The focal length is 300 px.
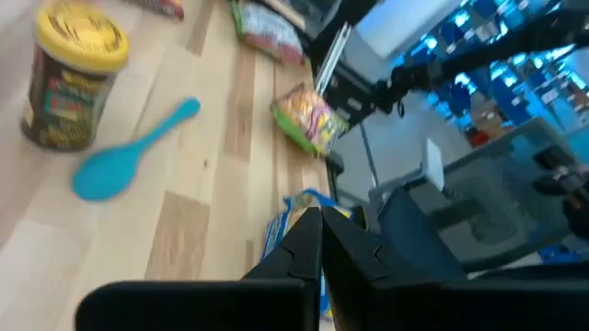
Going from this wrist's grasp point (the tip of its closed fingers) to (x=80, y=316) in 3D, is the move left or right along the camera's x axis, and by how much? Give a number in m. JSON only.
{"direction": "left", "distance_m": 0.036}

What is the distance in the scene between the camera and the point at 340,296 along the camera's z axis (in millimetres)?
80

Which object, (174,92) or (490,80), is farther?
(490,80)

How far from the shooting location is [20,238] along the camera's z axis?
0.644ft

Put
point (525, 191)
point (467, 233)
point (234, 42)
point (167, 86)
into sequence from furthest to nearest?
point (467, 233)
point (525, 191)
point (234, 42)
point (167, 86)

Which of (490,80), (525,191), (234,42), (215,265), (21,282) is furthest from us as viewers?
(490,80)

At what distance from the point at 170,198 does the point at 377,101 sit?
63.8 centimetres

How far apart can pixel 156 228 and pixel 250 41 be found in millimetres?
375

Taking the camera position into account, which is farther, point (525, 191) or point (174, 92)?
point (525, 191)

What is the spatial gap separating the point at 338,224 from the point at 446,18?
462.9 cm

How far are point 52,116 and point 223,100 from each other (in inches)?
8.55

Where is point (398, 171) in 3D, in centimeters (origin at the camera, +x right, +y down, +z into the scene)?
(100.2, 3.2, 291.4)

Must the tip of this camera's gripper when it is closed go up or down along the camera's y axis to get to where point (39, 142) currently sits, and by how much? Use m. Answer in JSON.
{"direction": "up", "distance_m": 0.038}

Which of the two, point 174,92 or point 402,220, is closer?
point 174,92

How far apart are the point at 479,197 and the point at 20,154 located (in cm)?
140.3

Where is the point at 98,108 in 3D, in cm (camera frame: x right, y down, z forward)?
(-14.6, -4.4, 21.8)

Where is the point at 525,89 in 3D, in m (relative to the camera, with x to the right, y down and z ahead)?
(3.365, -1.154, 4.322)

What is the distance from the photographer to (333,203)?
37.5 centimetres

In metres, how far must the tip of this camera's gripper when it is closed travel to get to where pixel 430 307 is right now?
0.072

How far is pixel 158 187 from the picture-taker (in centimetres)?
27.9

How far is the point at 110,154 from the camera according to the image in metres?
0.252

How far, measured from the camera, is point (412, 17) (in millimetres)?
3723

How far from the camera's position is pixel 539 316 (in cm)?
3.6

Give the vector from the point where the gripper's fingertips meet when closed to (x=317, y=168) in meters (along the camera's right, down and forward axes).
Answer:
(0.022, -0.018, 0.357)

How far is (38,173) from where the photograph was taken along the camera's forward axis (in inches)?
8.72

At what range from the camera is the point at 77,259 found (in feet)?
0.690

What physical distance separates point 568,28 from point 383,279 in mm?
704
